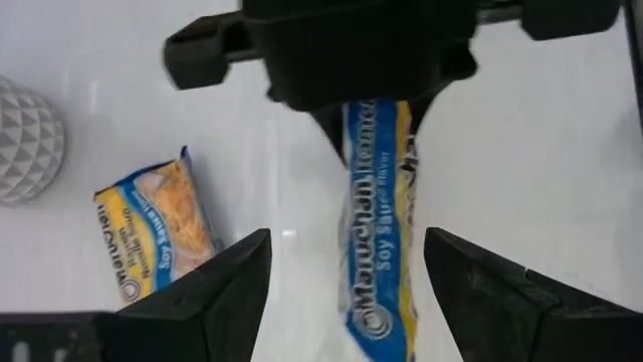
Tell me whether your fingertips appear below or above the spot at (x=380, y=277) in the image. above
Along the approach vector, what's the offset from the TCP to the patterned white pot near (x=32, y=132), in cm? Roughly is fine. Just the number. 20
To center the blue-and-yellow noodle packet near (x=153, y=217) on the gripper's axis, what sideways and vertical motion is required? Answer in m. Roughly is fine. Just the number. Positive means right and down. [-0.17, 0.08]
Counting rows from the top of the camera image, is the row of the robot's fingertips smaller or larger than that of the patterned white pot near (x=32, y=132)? larger
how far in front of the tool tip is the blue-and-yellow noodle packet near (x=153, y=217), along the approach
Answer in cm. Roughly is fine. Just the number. 17
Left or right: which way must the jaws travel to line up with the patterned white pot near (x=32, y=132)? left
